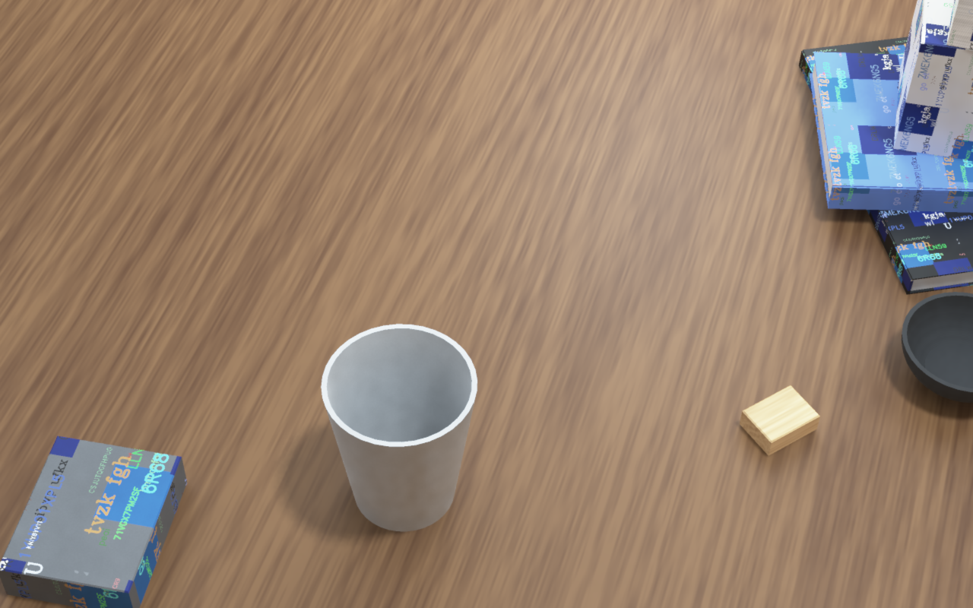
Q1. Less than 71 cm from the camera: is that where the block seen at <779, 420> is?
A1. no

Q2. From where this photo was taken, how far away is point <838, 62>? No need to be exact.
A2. 122 cm

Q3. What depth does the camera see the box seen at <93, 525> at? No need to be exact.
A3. 97 cm

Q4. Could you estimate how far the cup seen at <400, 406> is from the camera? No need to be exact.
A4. 101 cm

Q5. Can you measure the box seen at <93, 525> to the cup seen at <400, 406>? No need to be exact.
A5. 19 cm

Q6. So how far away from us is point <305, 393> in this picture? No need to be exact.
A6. 107 cm

